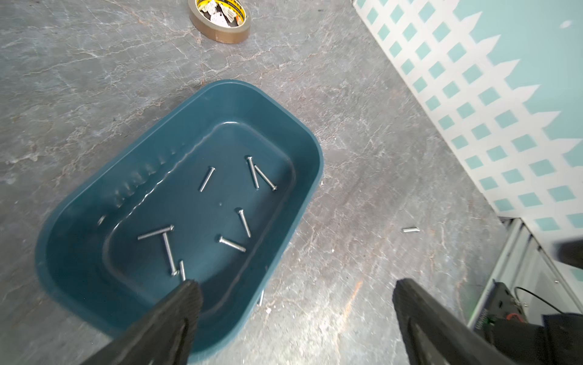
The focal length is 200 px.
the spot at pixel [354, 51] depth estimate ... 19.0 in.
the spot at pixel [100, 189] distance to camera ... 6.7 in.
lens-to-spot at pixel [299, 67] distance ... 15.4 in.
